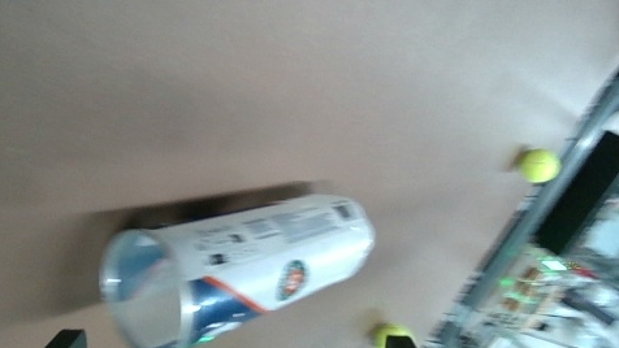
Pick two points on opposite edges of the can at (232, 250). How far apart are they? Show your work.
Actual size ≈ 6.5 cm
Endpoints: (218, 216), (258, 314)
Size in the image = √((258 − 218)² + (314 − 216)²) = 106 px
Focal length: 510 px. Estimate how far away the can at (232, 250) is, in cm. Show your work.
Distance = focal length × actual size / size in the image = 510 × 6.5 / 106 = 31.3 cm
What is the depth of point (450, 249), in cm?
101.2
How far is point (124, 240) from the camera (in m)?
0.297
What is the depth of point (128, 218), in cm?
30.4
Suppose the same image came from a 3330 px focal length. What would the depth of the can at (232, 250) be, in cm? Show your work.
Distance = focal length × actual size / size in the image = 3330 × 6.5 / 106 = 204.2 cm
